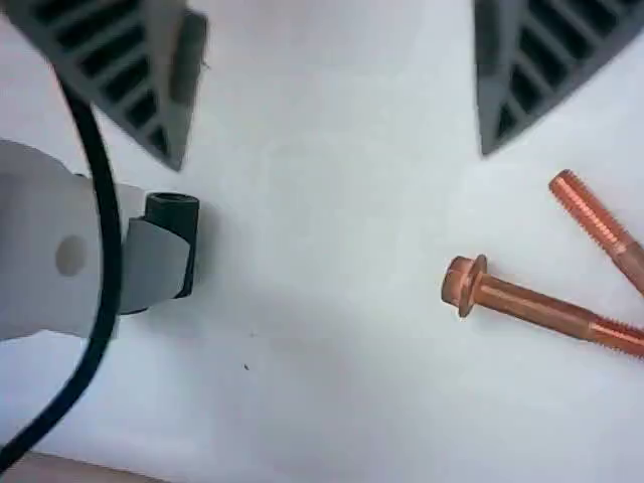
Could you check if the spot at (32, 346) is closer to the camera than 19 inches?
Yes
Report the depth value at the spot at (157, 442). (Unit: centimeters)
Its depth is about 25.3 centimeters.
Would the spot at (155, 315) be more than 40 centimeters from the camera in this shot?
No
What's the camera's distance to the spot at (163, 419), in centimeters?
Approximately 25.6 centimeters.
